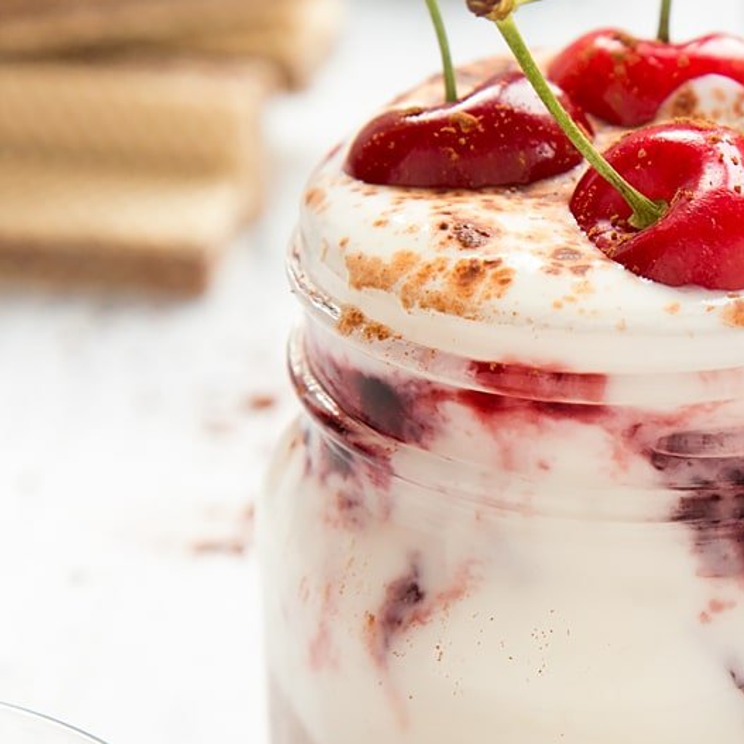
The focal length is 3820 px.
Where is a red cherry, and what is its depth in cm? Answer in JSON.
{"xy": [466, 140], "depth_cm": 37.5}
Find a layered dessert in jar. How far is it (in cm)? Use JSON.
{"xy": [652, 566], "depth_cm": 36.3}
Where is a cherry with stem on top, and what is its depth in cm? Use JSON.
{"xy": [665, 182], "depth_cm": 36.1}
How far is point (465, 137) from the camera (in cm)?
37.5
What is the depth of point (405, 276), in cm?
35.9
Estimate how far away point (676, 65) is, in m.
0.39
